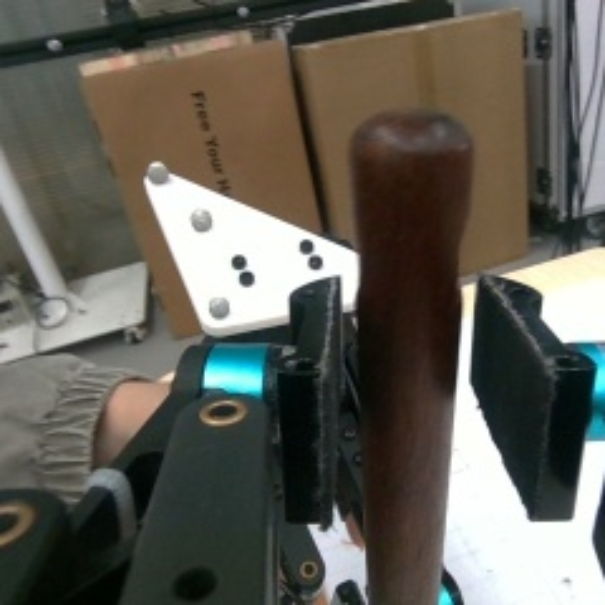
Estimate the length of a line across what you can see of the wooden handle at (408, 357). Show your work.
Physical span ≈ 1.7 cm
Endpoints: (361, 357), (457, 357)
Apparent span = 457 - 361 = 96 px
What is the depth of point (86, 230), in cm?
259.1
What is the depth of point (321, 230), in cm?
203.3
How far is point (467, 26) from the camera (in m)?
1.77
